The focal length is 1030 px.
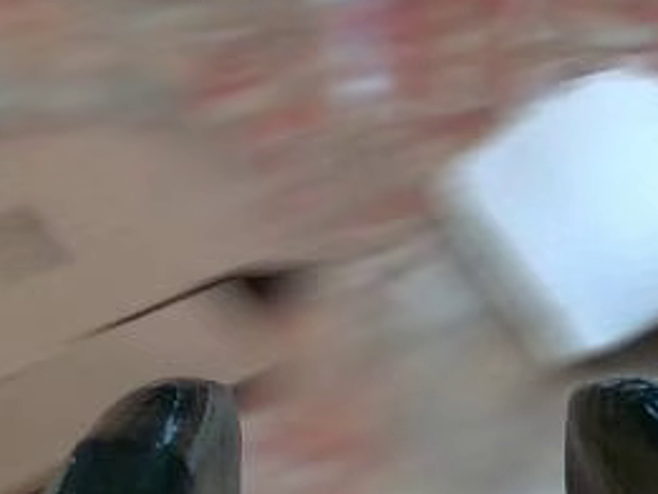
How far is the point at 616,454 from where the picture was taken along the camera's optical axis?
8.8 cm

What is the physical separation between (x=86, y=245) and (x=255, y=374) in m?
0.068

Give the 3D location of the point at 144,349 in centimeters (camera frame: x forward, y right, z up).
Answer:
(26.0, -4.7, -2.6)

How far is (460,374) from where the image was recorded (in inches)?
9.97

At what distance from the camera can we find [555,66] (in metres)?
0.397

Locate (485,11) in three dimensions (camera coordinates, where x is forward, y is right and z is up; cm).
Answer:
(44.5, 6.6, 9.9)

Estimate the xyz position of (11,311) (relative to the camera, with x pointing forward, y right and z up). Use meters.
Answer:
(0.263, -0.082, -0.017)

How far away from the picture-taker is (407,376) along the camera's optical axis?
253 millimetres

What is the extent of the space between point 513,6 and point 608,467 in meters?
0.384

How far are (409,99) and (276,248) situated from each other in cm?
10.2

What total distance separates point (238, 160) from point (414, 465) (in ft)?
0.480

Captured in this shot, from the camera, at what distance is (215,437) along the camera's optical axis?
0.089 m

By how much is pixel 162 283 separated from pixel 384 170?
0.297ft

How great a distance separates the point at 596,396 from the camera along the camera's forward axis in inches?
3.73

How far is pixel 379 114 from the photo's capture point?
0.365 meters

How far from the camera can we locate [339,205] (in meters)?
0.316

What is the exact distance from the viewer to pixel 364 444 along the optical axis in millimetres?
236
